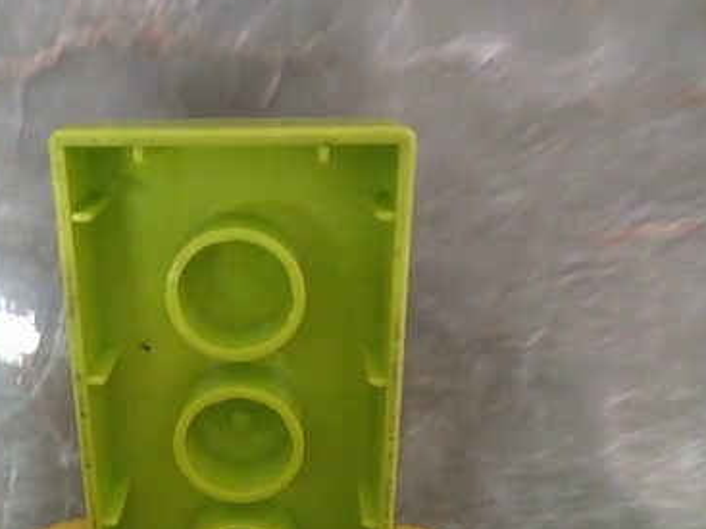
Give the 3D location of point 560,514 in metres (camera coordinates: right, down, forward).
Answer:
(0.028, 0.034, 0.104)

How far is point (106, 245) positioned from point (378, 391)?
0.031 meters

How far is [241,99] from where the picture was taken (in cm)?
8.5

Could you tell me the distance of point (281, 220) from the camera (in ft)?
0.246

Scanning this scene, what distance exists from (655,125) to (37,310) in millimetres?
77

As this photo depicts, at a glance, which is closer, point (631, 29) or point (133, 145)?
point (133, 145)

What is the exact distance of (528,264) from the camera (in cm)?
9.5

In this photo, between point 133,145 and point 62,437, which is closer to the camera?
point 133,145

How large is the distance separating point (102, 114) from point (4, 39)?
1.3 cm

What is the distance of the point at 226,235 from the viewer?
0.232ft

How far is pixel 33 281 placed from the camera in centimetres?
8.6

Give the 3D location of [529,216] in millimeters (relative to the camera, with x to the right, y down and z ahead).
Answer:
(21, -6, 94)

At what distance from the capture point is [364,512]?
79 millimetres

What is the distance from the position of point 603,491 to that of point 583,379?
1.7 centimetres

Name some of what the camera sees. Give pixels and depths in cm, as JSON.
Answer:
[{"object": "lime green lego brick", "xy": [235, 408], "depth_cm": 7.9}, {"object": "counter", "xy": [635, 120], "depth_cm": 9.3}]

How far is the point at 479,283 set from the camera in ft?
0.311

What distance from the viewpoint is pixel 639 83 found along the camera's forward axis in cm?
9.2
